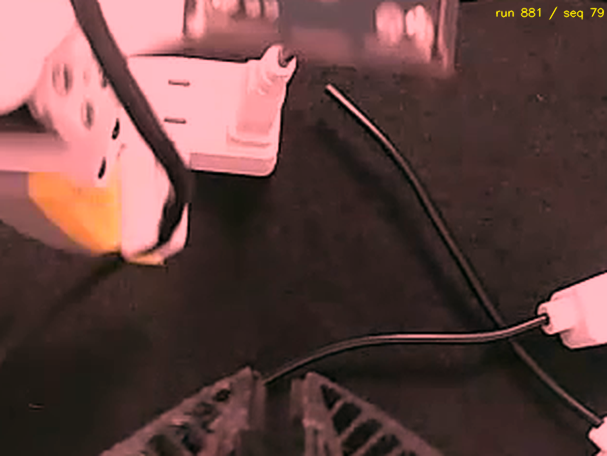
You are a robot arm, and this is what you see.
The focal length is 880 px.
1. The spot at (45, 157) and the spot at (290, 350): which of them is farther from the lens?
The spot at (290, 350)
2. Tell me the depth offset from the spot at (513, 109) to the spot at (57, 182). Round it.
-11 centimetres
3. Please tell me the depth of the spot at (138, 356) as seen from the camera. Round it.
26 centimetres
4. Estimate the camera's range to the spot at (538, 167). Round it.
29 centimetres
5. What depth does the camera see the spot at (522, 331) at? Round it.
27 centimetres
